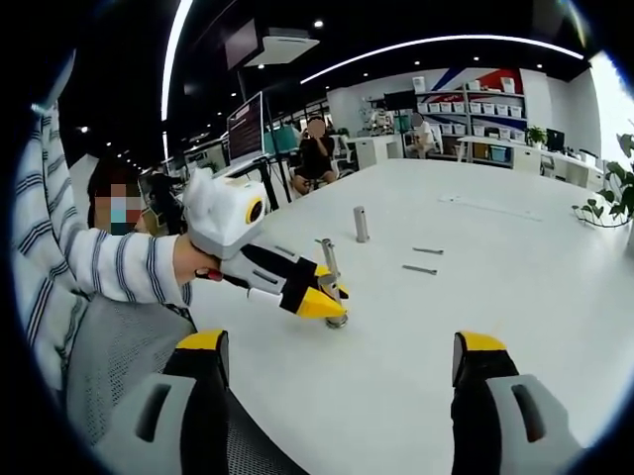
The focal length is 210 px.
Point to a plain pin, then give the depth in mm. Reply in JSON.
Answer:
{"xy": [362, 225], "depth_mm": 367}

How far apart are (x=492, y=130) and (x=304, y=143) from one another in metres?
4.345

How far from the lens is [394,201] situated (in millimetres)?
535

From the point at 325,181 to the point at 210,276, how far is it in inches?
89.27

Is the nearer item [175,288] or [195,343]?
[195,343]

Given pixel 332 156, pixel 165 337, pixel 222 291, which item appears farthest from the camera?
pixel 332 156

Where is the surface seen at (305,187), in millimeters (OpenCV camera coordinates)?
(-286, -636, 2362)

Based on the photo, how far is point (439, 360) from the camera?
161mm

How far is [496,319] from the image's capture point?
0.174 meters

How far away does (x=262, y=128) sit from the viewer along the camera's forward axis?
2.016 ft

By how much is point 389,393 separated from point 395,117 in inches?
177.26

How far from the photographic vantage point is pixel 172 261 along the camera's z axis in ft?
0.552

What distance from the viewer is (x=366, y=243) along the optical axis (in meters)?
0.378

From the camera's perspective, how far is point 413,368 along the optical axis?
16.3 centimetres

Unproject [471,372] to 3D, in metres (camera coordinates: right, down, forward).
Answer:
(0.077, 0.071, 0.079)

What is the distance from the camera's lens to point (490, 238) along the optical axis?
0.989 feet

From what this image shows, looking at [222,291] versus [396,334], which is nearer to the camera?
[396,334]

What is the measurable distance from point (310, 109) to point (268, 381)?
6589mm
